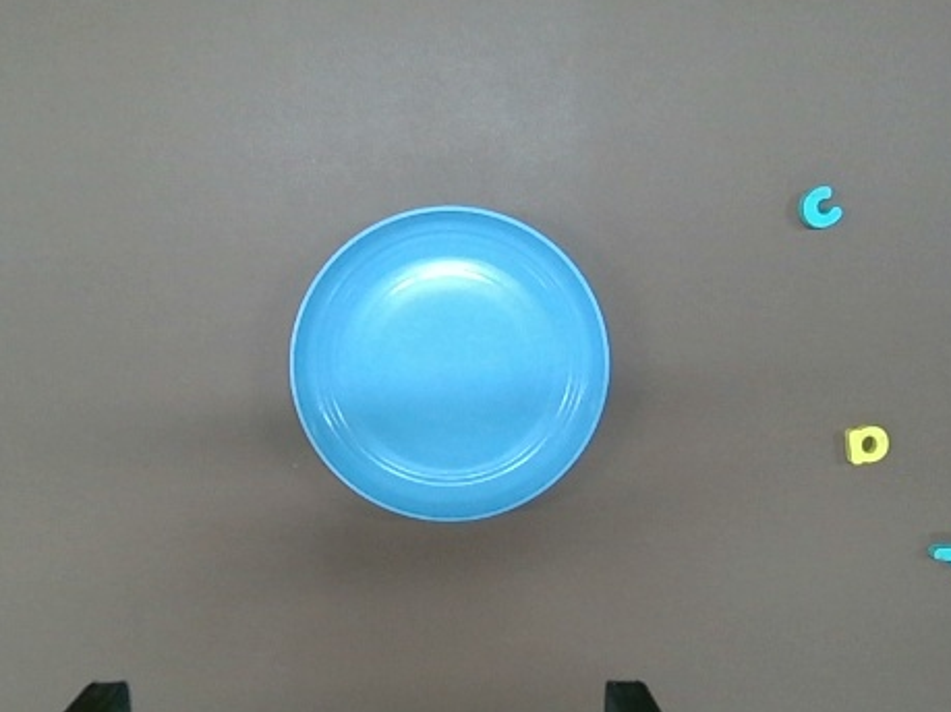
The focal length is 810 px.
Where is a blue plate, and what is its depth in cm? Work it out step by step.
Location: (448, 346)
Endpoints: (291, 364), (608, 364)
Size in the image = 608 - 291 = 317 px
Real size: about 19.8 cm
Distance = focal length * real size / size in the image = 810 * 19.8 / 317 = 50.6 cm
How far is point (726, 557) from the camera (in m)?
0.54
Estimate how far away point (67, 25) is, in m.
0.49
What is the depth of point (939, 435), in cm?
52.7
